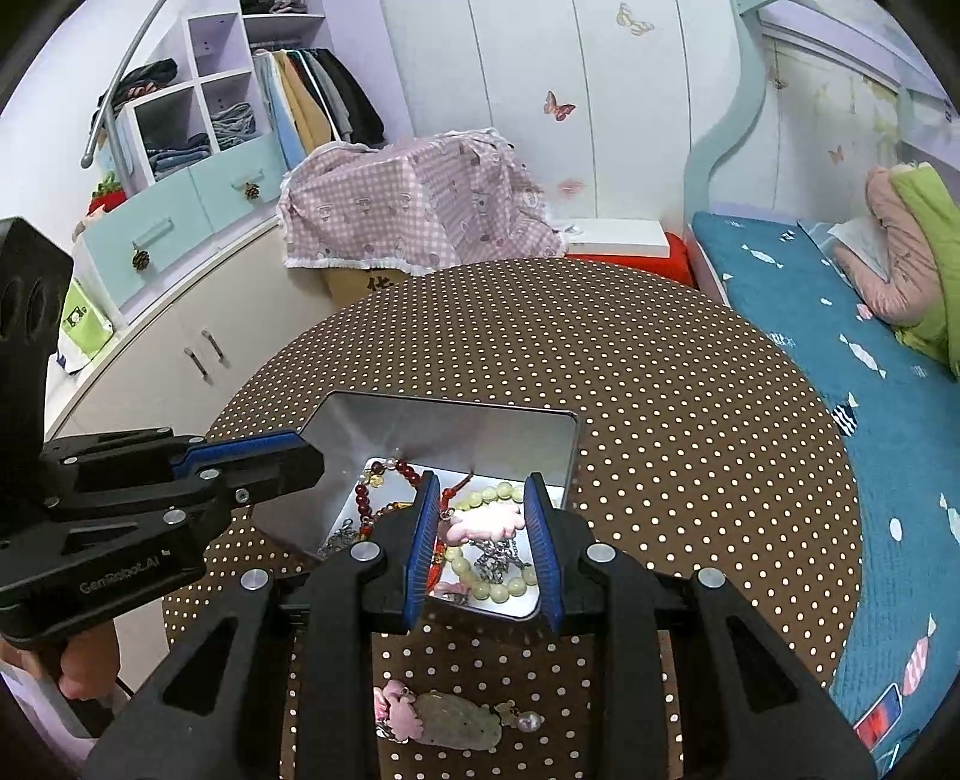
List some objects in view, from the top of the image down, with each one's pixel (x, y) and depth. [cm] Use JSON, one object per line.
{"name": "pink checkered cloth", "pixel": [422, 206], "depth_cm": 80.2}
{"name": "white box", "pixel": [628, 237], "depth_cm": 117.1}
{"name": "cardboard box", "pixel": [347, 287], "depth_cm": 110.7}
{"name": "gray plastic box", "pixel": [350, 429], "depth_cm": 21.7}
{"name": "silver chain", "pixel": [494, 561], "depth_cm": 17.8}

